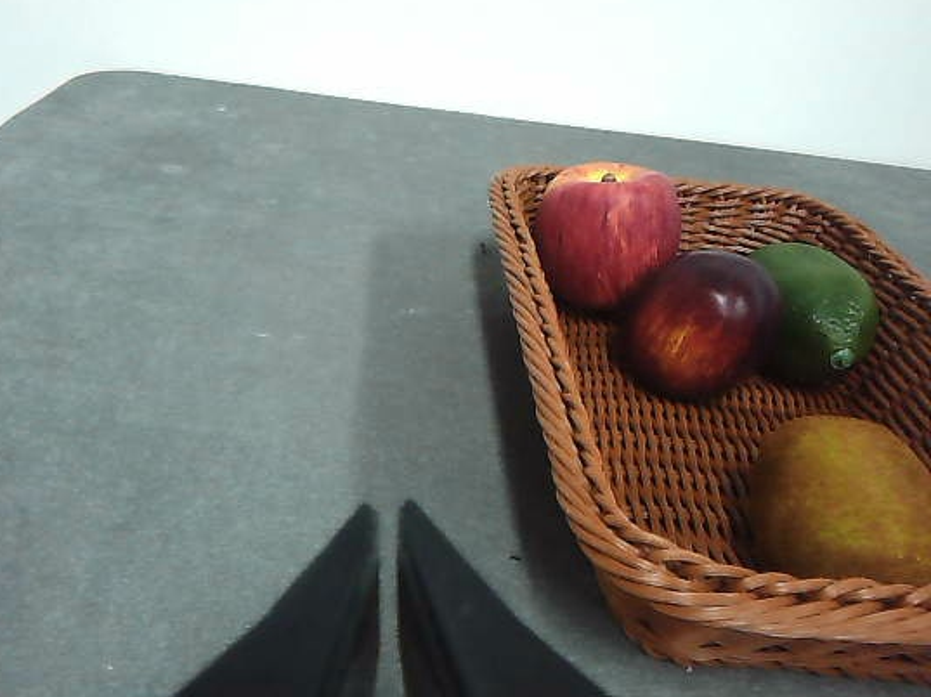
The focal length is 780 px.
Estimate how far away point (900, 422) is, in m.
0.328
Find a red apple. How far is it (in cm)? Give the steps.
Location: (609, 215)
Endpoints: (607, 162), (607, 309)
Apparent size = 309 - 162 = 147 px
Actual size ≈ 7.4 cm
Distance from the camera = focal length · actual size / apparent size = 780 · 7.4 / 147 = 39.3 cm
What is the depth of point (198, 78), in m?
0.708
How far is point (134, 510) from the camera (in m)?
0.269
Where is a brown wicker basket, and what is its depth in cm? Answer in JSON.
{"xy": [647, 467], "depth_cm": 30.7}
